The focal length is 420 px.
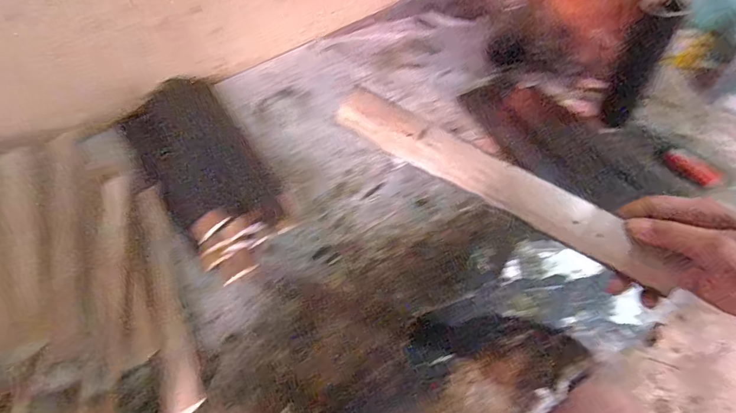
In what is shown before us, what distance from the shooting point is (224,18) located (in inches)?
29.20

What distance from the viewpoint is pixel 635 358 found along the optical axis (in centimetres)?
89.3

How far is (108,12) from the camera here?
0.66 meters

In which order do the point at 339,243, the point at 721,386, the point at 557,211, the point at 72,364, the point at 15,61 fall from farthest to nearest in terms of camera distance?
the point at 721,386
the point at 15,61
the point at 339,243
the point at 72,364
the point at 557,211

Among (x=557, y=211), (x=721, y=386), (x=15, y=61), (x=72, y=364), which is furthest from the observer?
(x=721, y=386)

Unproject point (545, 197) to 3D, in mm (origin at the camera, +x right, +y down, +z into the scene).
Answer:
(152, -8, 362)

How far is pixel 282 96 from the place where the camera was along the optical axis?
74.5cm

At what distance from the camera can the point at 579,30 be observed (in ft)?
2.18

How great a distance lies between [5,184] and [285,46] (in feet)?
1.63

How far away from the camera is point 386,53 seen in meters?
0.79

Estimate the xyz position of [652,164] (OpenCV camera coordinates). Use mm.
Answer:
(389, -58, 579)

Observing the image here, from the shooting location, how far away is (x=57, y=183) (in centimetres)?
59.1

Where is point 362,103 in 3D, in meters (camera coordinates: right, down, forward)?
(-0.005, -0.093, 0.384)

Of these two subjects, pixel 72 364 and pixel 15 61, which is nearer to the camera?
pixel 72 364

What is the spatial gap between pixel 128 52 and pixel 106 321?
0.46 m

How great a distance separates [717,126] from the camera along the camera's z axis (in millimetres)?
873

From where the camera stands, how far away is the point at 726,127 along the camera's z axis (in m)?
0.87

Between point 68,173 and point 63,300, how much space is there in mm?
221

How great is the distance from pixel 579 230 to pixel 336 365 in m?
0.29

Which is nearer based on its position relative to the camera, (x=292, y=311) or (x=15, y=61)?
(x=292, y=311)

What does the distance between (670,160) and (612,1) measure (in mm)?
240

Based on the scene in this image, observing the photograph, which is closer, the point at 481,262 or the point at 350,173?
the point at 481,262

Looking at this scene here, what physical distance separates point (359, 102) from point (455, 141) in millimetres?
93
